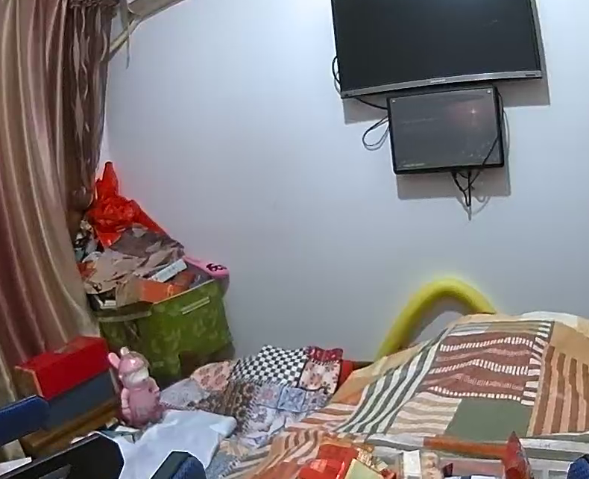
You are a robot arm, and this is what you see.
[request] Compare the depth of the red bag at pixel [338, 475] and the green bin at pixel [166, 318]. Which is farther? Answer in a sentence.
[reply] Comparing the green bin at pixel [166, 318] and the red bag at pixel [338, 475], the more distant object is the green bin.
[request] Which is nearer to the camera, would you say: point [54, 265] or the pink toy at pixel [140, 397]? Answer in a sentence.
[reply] Between point [54, 265] and the pink toy at pixel [140, 397], the lens is nearest to the pink toy at pixel [140, 397].
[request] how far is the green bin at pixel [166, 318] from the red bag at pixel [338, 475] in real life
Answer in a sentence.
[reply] A straight line from the red bag at pixel [338, 475] to the green bin at pixel [166, 318] would be 1.50 m long.
